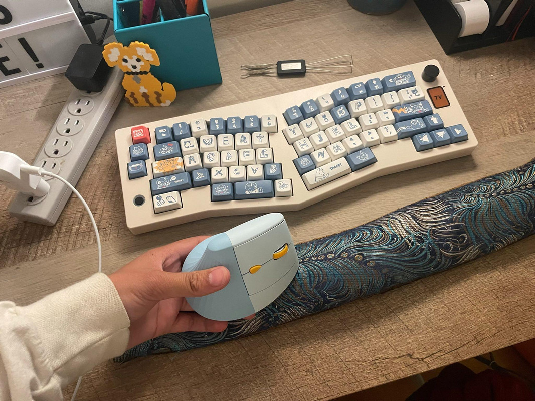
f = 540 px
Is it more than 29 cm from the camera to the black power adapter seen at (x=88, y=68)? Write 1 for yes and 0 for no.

1

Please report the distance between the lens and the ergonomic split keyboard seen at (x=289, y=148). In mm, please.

I'd estimate 544 mm.

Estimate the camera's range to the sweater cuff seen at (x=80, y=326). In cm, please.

44.2 cm from the camera.

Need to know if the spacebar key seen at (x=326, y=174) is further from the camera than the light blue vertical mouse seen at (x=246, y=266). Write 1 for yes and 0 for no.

1

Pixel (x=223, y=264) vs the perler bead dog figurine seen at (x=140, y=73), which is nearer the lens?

Pixel (x=223, y=264).

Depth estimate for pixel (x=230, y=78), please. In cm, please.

It's 62.2 cm away.

